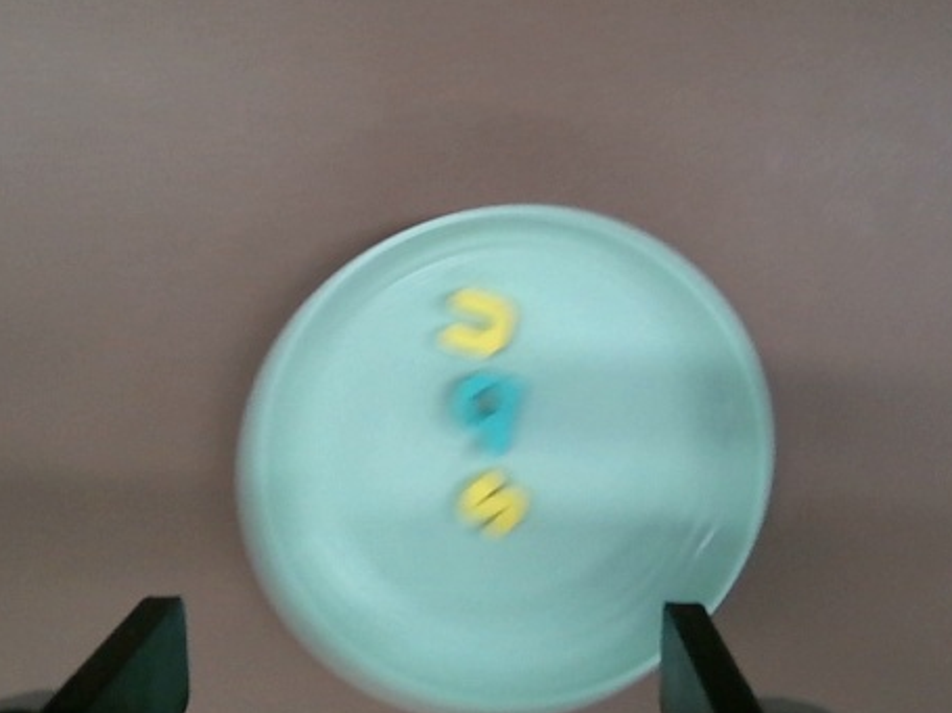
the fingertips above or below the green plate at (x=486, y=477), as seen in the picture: Below.
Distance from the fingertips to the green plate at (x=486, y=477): 162 millimeters.
